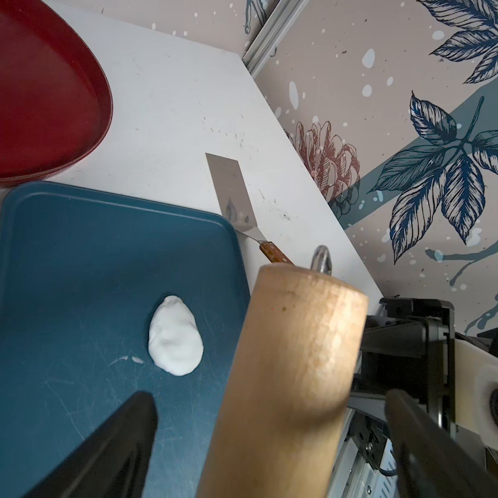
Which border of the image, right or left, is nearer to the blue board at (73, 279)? Left
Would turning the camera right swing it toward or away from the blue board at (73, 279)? Away from
